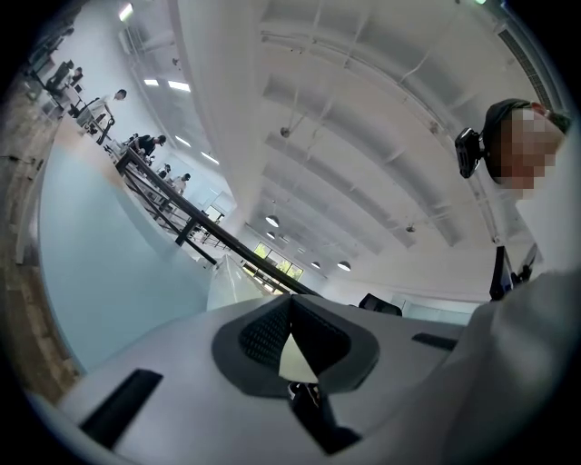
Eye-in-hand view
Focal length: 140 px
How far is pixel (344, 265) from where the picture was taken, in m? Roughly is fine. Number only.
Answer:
4.12
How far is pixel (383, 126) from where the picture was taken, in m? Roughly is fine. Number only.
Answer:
1.59
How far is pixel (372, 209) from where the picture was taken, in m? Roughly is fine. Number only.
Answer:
3.26
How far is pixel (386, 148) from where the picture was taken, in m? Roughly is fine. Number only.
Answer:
1.85
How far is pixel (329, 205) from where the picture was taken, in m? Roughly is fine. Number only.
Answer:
4.15
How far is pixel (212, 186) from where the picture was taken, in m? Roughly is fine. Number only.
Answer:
4.84
